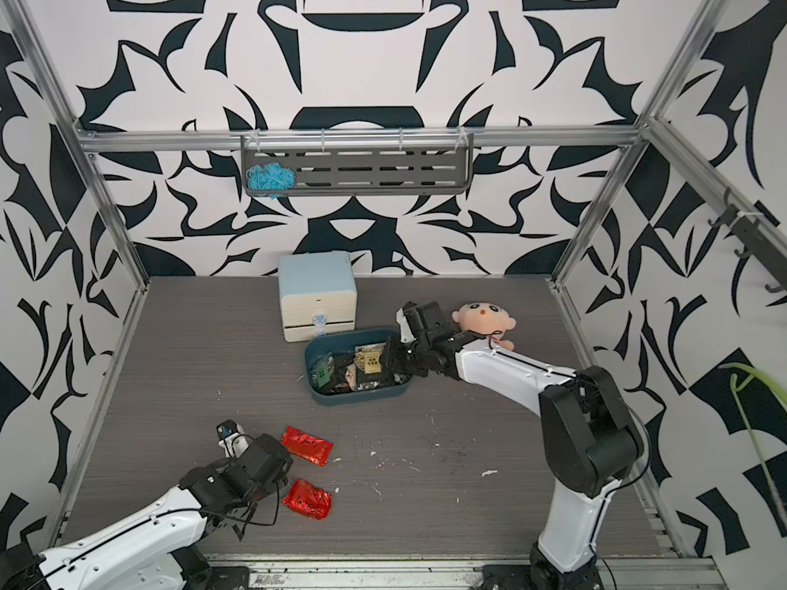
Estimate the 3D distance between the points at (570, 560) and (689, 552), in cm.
41.5
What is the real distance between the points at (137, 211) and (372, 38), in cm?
67.5
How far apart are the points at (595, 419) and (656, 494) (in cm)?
53.8
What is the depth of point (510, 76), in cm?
85.9
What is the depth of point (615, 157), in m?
0.989
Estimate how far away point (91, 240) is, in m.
1.029
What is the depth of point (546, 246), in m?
1.186
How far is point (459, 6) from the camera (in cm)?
77.2
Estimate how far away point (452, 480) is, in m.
0.878
